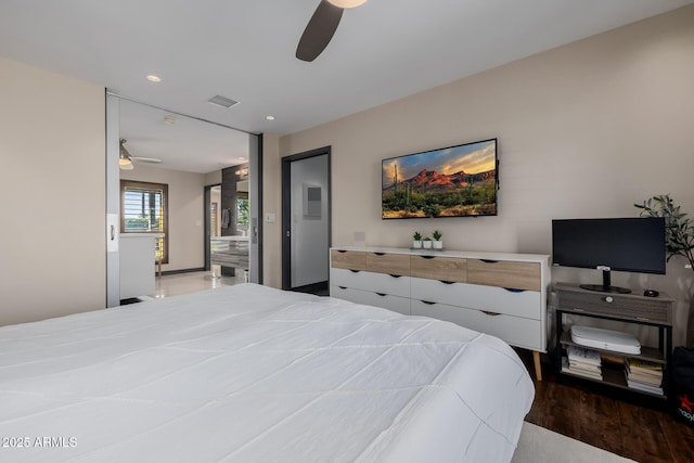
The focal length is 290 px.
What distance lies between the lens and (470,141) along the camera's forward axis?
2938 mm

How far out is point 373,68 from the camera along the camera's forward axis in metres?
2.76

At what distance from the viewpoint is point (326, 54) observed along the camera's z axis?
250cm

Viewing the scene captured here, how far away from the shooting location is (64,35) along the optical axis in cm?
226

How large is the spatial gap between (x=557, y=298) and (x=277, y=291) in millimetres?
2113

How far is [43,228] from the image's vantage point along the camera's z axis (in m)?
2.73

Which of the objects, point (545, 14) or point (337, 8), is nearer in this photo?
point (337, 8)

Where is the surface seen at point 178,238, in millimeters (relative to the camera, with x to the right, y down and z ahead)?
(-4276, 165, 7453)

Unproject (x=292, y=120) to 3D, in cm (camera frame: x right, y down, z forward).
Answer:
(-76, -153, 407)

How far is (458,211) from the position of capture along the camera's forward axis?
2924 mm

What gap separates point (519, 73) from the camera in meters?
2.65

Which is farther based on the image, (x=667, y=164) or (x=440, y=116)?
(x=440, y=116)

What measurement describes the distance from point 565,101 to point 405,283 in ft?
6.75

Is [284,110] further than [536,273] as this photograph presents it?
Yes

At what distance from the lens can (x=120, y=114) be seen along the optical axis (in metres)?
3.92

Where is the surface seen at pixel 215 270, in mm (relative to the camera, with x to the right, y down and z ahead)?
(-3525, 1044, 7863)

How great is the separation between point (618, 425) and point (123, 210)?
28.3 feet

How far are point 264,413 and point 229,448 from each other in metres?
0.13

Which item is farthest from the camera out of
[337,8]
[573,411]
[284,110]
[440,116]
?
[284,110]

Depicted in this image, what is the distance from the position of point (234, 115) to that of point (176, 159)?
341 centimetres

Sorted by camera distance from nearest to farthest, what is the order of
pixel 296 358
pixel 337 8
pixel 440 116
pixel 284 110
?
1. pixel 296 358
2. pixel 337 8
3. pixel 440 116
4. pixel 284 110

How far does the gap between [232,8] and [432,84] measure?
2.00m

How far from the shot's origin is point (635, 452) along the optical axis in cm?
154
